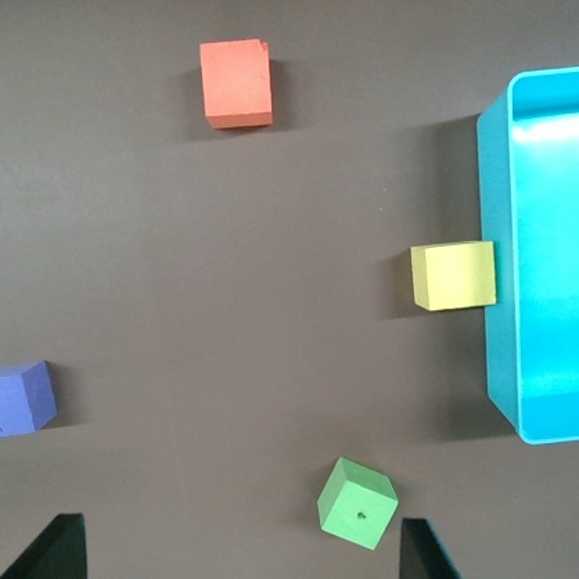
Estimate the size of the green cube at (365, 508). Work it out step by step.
Real size: about 7.8 cm
Edge pixels: (323, 488), (389, 519)
Apparent size = sqrt((389 - 323)^2 + (519 - 488)^2) = 73 px
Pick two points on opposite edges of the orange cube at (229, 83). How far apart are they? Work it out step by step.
Real size: about 5.9 cm
Edge pixels: (202, 86), (269, 81)
Apparent size = sqrt((269 - 202)^2 + (86 - 81)^2) = 67 px
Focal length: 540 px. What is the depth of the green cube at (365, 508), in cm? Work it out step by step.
Distance = focal length * real size / apparent size = 540 * 7.8 / 73 = 57.7 cm
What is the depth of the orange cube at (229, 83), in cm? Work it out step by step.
Distance = focal length * real size / apparent size = 540 * 5.9 / 67 = 47.6 cm
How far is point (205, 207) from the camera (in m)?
0.549
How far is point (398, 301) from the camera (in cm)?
56.7
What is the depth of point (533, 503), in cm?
60.9
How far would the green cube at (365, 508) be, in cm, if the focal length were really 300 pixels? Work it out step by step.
Distance = focal length * real size / apparent size = 300 * 7.8 / 73 = 32.1 cm
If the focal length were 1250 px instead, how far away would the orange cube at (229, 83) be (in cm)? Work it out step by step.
Distance = focal length * real size / apparent size = 1250 * 5.9 / 67 = 110.1 cm
